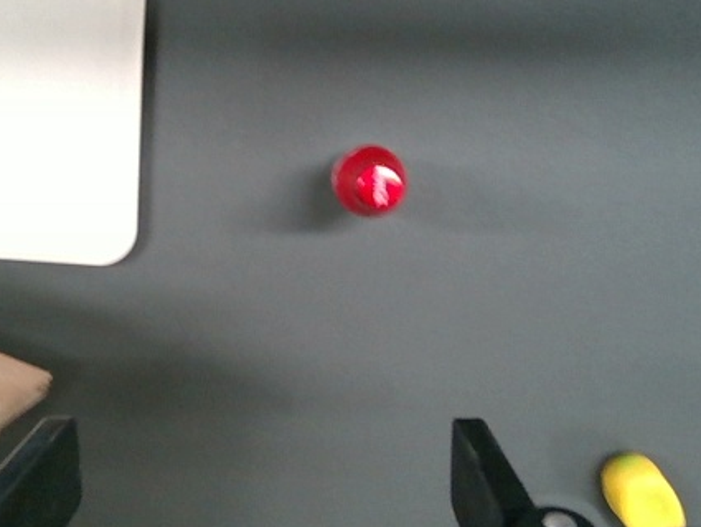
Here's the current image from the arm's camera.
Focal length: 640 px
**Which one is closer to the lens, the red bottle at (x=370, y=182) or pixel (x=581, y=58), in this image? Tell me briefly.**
The red bottle at (x=370, y=182), it seems.

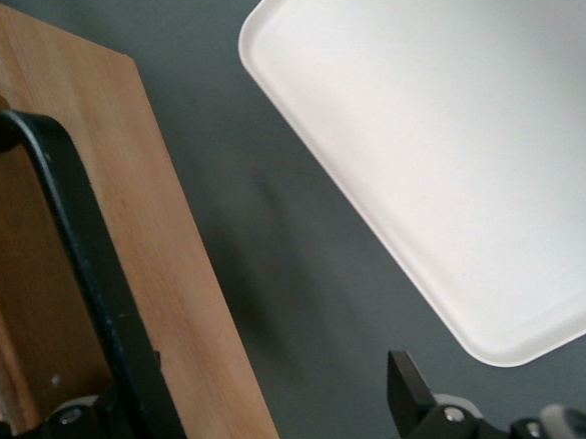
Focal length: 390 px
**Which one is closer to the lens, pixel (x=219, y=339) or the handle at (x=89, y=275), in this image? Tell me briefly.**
The handle at (x=89, y=275), it seems.

